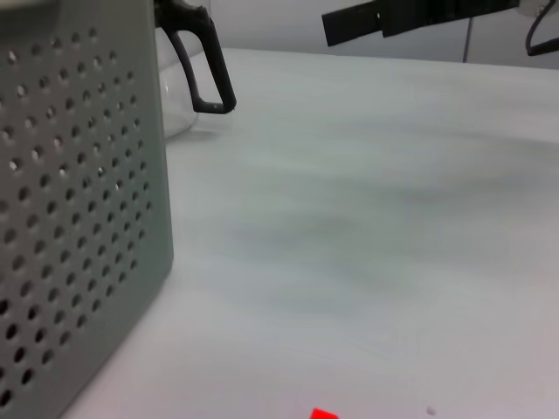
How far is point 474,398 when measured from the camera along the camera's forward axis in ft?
0.746

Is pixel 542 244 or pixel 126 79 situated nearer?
pixel 126 79

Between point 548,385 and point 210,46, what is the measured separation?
1.170ft

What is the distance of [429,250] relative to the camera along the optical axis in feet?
1.064

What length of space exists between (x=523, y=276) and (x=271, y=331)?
0.148 m

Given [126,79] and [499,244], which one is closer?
[126,79]

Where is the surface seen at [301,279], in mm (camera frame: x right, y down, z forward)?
(16, 38, 300)

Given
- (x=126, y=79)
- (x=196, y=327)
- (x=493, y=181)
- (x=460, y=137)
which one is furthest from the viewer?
(x=460, y=137)

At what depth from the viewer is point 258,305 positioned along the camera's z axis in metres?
0.282

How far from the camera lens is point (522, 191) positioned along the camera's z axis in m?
0.390

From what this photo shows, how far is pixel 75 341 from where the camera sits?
21.0cm

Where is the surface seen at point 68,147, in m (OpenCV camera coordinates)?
(-0.073, -0.023, 0.191)

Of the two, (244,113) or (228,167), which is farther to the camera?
(244,113)

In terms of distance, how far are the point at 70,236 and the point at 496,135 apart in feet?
1.330

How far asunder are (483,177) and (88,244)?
311 millimetres

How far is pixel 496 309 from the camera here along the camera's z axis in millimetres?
277

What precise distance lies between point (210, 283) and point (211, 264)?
0.019 metres

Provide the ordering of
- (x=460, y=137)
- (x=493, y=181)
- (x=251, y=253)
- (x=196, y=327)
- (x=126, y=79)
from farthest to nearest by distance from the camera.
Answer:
1. (x=460, y=137)
2. (x=493, y=181)
3. (x=251, y=253)
4. (x=196, y=327)
5. (x=126, y=79)

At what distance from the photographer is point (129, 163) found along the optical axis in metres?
0.231

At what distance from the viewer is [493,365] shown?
0.244 metres

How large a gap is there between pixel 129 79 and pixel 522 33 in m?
0.673

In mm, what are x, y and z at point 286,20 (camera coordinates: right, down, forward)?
(19, -292, 808)

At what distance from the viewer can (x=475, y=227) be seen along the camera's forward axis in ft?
1.142
